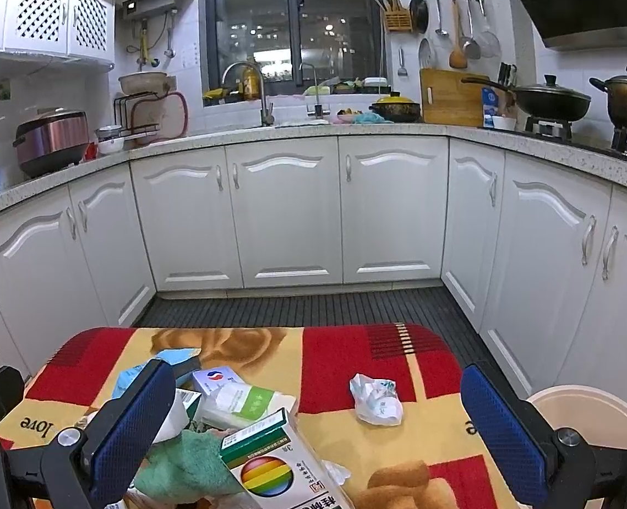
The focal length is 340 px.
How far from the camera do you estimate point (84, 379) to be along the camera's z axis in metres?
0.36

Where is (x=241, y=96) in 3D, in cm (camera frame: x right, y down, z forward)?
(-40.3, -89.3, 173.8)

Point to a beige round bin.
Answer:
[585, 422]

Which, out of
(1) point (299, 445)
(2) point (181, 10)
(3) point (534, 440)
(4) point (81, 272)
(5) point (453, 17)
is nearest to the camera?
(3) point (534, 440)

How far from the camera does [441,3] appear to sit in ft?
4.19

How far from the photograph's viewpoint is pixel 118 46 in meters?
1.47

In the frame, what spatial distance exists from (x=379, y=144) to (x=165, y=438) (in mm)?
1301

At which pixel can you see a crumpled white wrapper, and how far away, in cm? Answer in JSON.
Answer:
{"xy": [376, 400], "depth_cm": 29.7}

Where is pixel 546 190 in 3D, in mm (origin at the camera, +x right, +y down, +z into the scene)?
(567, -162, 675)

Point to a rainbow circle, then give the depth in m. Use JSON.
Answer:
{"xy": [266, 476], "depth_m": 0.180}

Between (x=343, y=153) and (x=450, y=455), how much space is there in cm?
121.6

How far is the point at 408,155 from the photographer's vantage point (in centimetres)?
131.3

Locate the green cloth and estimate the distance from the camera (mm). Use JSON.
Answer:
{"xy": [184, 466], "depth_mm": 177}

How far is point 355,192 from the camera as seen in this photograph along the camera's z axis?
137.7cm

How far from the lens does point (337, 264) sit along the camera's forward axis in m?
1.51

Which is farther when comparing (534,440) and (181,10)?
(181,10)

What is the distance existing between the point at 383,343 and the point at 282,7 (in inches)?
80.97

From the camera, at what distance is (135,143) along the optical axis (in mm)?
1681

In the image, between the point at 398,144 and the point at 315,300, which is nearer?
the point at 398,144

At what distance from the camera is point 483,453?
244 mm

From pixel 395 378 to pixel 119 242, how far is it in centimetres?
125.6
